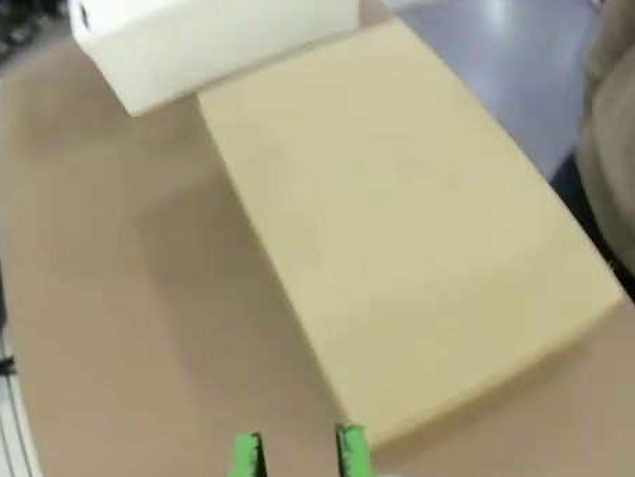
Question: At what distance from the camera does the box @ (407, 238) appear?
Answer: It's roughly 35.6 cm from the lens.

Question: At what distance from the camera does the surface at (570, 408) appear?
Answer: It's roughly 39.3 cm from the lens.

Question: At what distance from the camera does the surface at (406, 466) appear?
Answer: It's roughly 38.6 cm from the lens.

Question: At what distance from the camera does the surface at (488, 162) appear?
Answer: It's roughly 38.2 cm from the lens.

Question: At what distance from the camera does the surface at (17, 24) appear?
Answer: It's roughly 250.5 cm from the lens.

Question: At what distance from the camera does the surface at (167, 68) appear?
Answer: It's roughly 58.0 cm from the lens.

